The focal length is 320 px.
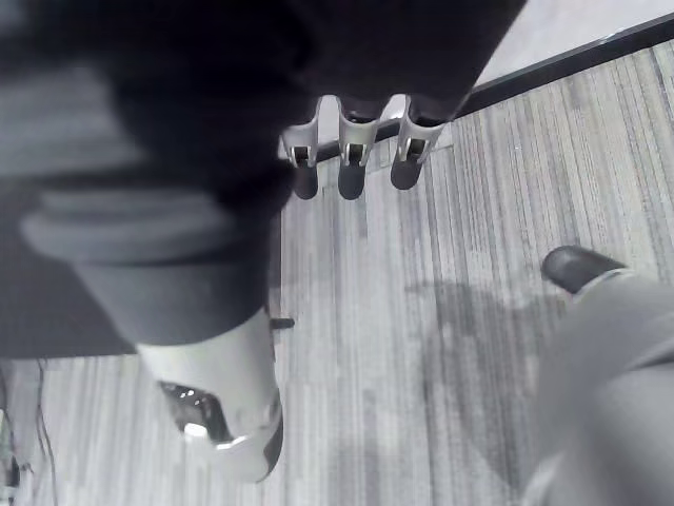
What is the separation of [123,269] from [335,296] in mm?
734

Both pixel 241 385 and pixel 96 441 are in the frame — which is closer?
pixel 241 385

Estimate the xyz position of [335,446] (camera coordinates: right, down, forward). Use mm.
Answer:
(14, 393, 683)

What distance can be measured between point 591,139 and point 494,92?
0.671 feet

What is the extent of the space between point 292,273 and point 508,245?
52.0 centimetres

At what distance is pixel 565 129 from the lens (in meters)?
0.599

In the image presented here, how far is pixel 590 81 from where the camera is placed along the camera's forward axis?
0.541m

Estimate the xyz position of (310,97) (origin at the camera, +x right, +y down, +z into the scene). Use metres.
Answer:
(-0.003, -0.028, 0.053)

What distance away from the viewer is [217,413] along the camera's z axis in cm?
6.0

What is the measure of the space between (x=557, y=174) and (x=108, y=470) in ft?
4.852

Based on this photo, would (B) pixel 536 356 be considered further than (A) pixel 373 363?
No

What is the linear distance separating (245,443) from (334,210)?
804 millimetres

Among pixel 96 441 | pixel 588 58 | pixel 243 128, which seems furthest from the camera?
pixel 96 441

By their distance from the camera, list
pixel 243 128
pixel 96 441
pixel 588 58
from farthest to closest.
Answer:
pixel 96 441
pixel 588 58
pixel 243 128

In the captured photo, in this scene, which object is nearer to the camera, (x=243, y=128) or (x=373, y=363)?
(x=243, y=128)

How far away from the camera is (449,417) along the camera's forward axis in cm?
58.4

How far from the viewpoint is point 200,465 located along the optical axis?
33.21 inches

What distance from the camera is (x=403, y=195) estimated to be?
746mm

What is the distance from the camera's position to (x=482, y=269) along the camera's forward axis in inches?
24.28

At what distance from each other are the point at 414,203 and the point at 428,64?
69.5 cm

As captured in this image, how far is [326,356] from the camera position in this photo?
29.46 inches

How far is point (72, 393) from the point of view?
4.258 ft

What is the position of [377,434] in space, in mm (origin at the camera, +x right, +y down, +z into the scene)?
(98, 346, 643)
